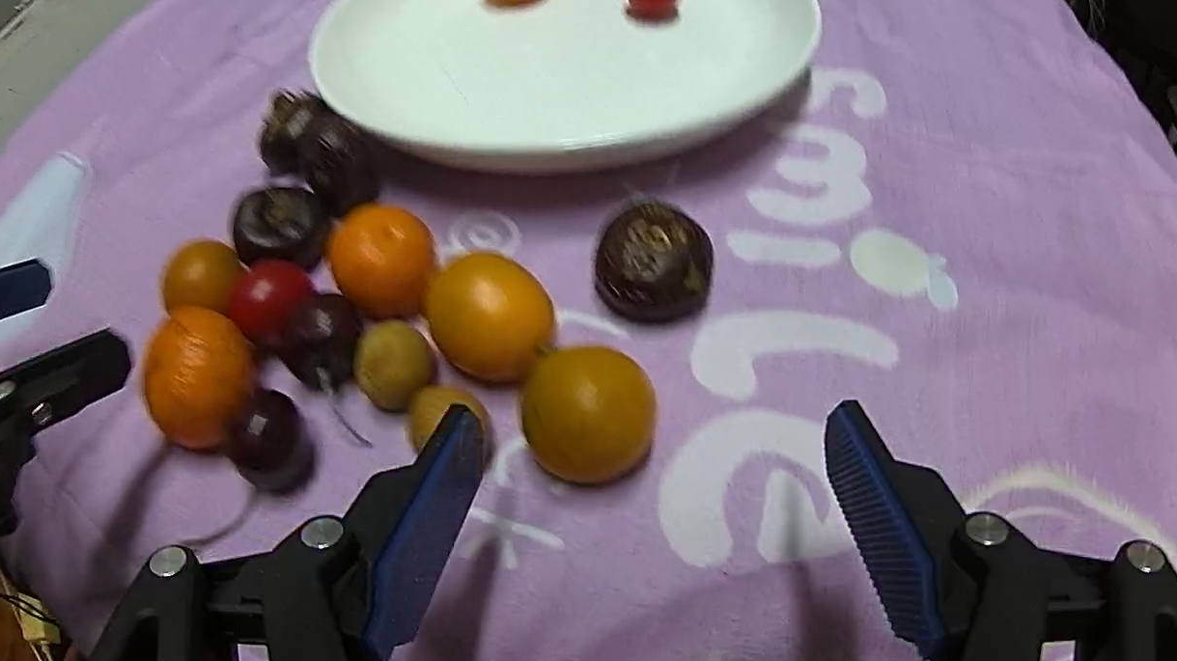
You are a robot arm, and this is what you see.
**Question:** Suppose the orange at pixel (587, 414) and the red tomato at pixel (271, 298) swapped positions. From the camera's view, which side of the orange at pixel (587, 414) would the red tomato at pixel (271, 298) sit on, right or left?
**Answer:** Right.

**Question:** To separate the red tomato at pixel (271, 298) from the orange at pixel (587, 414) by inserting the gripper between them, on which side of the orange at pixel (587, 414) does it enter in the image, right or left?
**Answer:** Left.

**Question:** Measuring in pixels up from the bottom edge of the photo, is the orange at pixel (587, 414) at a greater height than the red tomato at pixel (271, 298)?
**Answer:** No.

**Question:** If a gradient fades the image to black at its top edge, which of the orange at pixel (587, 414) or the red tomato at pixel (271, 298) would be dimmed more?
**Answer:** The red tomato.

